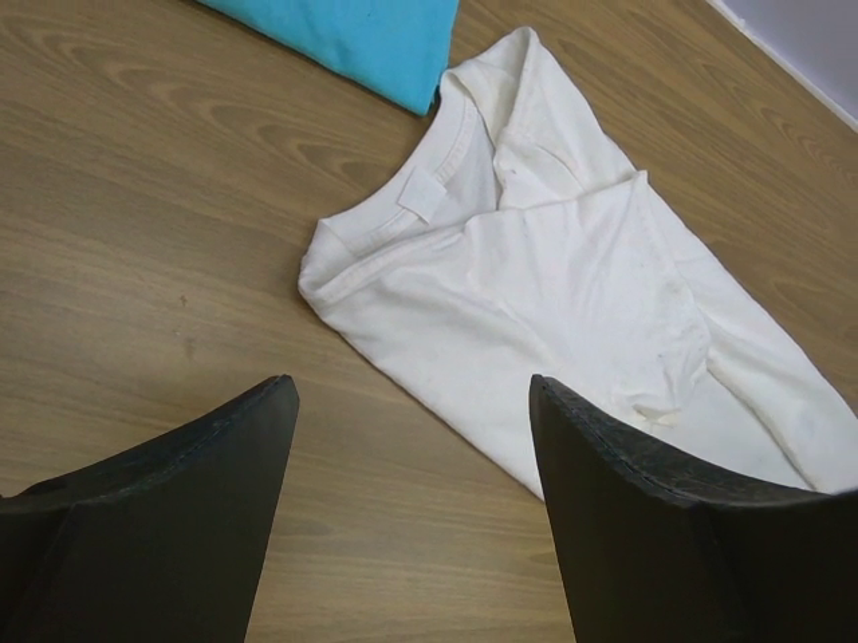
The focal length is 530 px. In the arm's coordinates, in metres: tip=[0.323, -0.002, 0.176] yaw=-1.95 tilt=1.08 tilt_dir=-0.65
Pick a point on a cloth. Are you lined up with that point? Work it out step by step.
Cloth: at (516, 255)
Going straight down, the gripper lands at: (292, 391)
Error right in the image: about 0.145 m
Error up in the image: about 0.091 m
Image right, in the arm's axes = (cos(yaw), sin(yaw)) = (cos(-1.95), sin(-1.95)) = (-0.370, -0.929)
Image up, in the arm's axes = (-sin(yaw), cos(yaw)) = (0.929, -0.370)
Move = error right * image right + error up * image up = 0.145 * (-0.370, -0.929) + 0.091 * (0.929, -0.370) = (0.031, -0.168) m
Goal = tip + move = (0.323, -0.002) + (0.031, -0.168) = (0.354, -0.170) m
Distance to move = sqrt(0.031^2 + (-0.168)^2) = 0.171 m
Lined up (within 0.02 m)? 0.171 >= 0.02, so no
